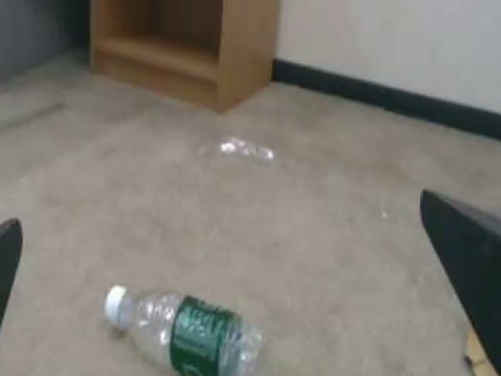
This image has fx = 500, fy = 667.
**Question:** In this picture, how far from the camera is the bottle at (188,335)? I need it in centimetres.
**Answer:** 48.6 cm.

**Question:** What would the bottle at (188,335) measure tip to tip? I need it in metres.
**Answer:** 0.173 m.

